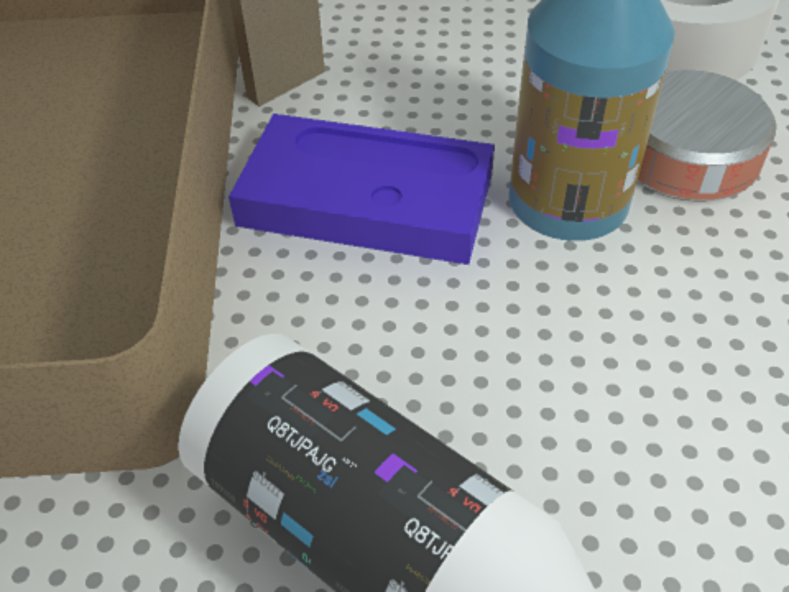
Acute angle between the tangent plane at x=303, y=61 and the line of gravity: 0°
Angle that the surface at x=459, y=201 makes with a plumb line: 90°
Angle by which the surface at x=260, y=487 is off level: 56°
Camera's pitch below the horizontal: 50°
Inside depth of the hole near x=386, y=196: 0.3 cm
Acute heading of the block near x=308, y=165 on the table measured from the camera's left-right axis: 14°
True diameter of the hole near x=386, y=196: 1.7 cm
